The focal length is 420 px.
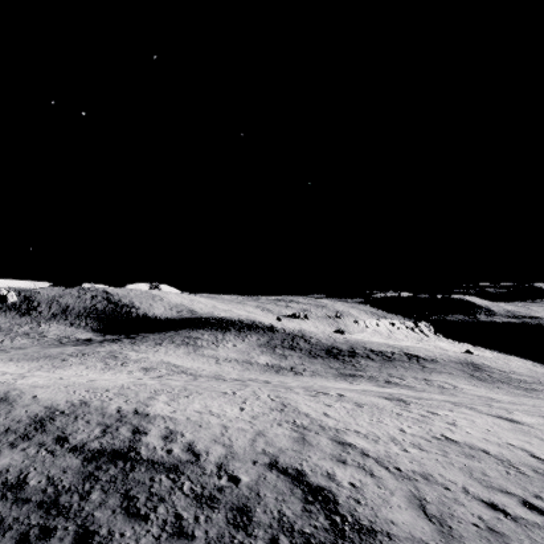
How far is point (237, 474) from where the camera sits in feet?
38.1

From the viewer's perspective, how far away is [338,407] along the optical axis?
19.2 m

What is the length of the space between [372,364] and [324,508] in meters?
52.0

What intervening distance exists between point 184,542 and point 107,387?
14.3 m

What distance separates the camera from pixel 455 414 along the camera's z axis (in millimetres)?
18731

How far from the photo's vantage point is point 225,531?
919 centimetres

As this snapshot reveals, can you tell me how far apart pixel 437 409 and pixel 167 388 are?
13549 mm

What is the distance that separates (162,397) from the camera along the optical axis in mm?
19819

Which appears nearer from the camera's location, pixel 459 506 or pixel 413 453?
pixel 459 506

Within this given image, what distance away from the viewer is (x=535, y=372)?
58519 mm

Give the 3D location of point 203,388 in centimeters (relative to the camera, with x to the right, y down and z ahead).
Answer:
(-348, 642, 2375)

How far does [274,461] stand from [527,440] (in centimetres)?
1003

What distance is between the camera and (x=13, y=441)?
13.7 m

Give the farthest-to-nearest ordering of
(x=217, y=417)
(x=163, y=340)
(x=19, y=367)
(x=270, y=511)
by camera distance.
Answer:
(x=163, y=340), (x=19, y=367), (x=217, y=417), (x=270, y=511)

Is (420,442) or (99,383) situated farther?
(99,383)

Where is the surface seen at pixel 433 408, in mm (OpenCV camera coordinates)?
(8161, 6920, 20270)

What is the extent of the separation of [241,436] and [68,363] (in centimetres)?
3577

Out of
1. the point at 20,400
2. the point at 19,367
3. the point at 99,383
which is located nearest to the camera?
the point at 20,400

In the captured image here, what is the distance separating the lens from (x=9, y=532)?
9.44 m

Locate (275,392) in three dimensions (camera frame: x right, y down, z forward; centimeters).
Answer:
(42, 664, 2322)

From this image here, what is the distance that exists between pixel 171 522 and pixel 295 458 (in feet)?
13.8

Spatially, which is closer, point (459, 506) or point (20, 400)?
point (459, 506)

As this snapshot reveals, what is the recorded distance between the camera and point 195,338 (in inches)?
3046
